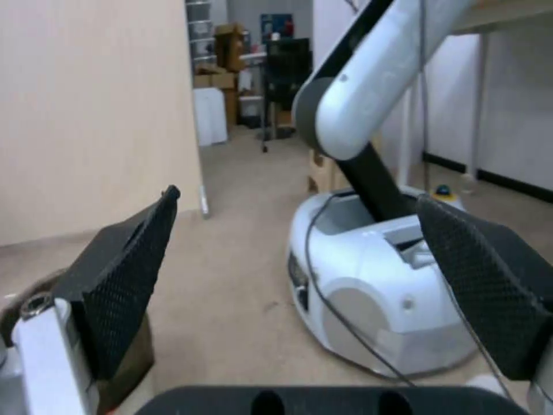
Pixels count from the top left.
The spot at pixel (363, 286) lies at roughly 0.61 m from the camera.
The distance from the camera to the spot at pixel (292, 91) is 2.76 m.
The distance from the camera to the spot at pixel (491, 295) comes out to 0.08 m.
